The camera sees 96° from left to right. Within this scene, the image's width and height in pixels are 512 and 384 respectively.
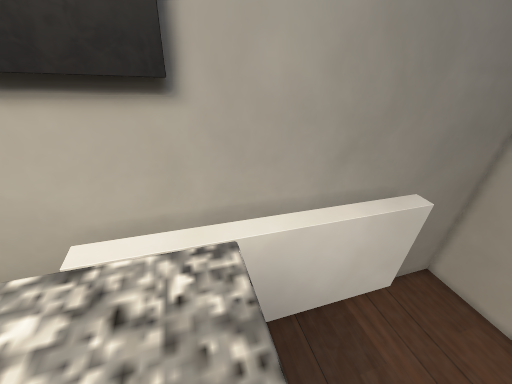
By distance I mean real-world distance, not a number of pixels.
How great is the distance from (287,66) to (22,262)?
79.7 centimetres

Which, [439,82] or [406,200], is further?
[406,200]

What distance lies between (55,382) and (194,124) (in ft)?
1.714

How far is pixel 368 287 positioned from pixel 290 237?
21.05 inches

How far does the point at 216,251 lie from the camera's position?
10.5cm

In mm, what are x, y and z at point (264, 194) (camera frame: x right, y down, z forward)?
(26, 8, 698)

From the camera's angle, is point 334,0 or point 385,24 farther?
point 385,24

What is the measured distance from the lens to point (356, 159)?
0.742m

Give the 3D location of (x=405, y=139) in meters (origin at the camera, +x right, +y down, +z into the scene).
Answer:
(0.493, -0.173, 0.764)

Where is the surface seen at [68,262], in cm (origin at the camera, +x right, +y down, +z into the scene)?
(-39.3, 14.8, 48.6)

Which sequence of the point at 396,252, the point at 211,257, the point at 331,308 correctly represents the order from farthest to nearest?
the point at 331,308, the point at 396,252, the point at 211,257

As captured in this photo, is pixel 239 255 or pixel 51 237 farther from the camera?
pixel 51 237

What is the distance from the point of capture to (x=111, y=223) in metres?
0.593

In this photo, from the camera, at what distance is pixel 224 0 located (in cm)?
43.7

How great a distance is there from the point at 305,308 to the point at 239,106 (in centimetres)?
74.3

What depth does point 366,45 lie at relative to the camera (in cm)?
56.5

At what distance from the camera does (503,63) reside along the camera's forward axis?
0.729 meters

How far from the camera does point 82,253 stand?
50.9 cm

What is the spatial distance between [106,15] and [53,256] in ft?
1.868

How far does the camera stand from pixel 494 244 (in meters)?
1.021

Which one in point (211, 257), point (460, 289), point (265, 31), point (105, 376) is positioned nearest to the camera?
point (105, 376)

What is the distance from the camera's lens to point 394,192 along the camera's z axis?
2.910 ft

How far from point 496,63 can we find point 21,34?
1170mm
